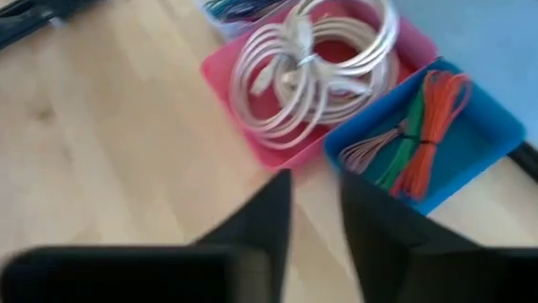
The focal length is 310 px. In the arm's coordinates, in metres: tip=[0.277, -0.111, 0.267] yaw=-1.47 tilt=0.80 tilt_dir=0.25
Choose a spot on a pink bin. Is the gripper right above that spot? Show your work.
Pink bin: at (415, 48)
Where the gripper would land: (333, 246)
Gap right in the image: about 0.121 m
Gap up in the image: about 0.241 m
Image right, in the arm's axes = (cos(yaw), sin(yaw)) = (cos(-1.47), sin(-1.47)) = (0.101, -0.995)
Image up, in the arm's axes = (-sin(yaw), cos(yaw)) = (0.995, 0.101)
Move = gap right * image right + gap up * image up = 0.121 * (0.101, -0.995) + 0.241 * (0.995, 0.101) = (0.252, -0.096) m
Target = tip + move = (0.277, -0.111) + (0.252, -0.096) = (0.529, -0.207) m
Length of the move = sqrt(0.252^2 + (-0.096)^2) = 0.270 m
Lined up (within 0.02 m)? 0.270 >= 0.02, so no
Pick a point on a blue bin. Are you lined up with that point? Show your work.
Blue bin: at (486, 132)
Where the gripper would land: (333, 246)
Gap right in the image: about 0.188 m
Gap up in the image: about 0.124 m
Image right, in the arm's axes = (cos(yaw), sin(yaw)) = (cos(-1.47), sin(-1.47)) = (0.101, -0.995)
Image up, in the arm's axes = (-sin(yaw), cos(yaw)) = (0.995, 0.101)
Move = gap right * image right + gap up * image up = 0.188 * (0.101, -0.995) + 0.124 * (0.995, 0.101) = (0.142, -0.175) m
Target = tip + move = (0.277, -0.111) + (0.142, -0.175) = (0.419, -0.286) m
Length of the move = sqrt(0.142^2 + (-0.175)^2) = 0.225 m
Lined up (within 0.02 m)? 0.225 >= 0.02, so no
